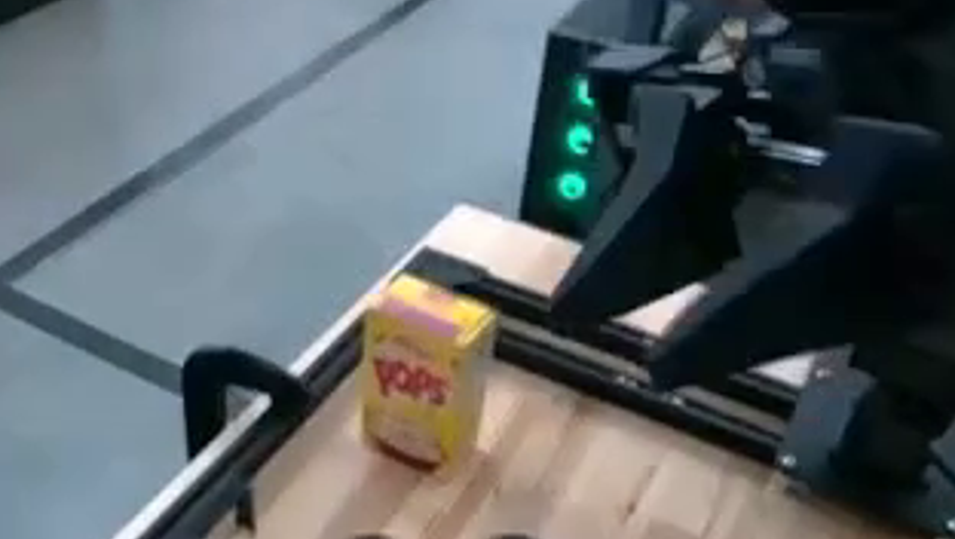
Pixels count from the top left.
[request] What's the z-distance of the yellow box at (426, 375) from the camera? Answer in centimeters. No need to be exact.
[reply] Roughly 64 centimeters from the viewpoint.
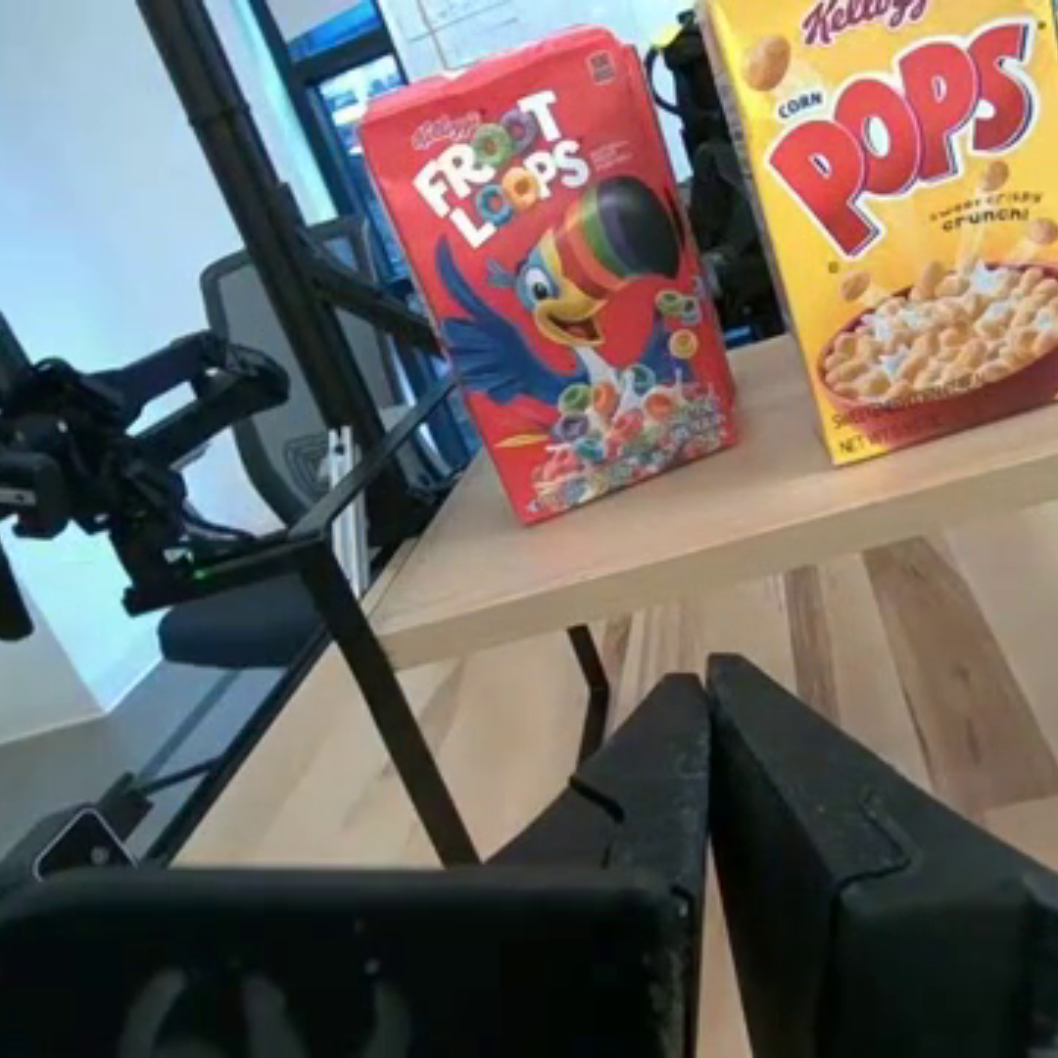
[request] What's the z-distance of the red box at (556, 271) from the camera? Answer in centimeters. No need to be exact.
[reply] Roughly 27 centimeters from the viewpoint.
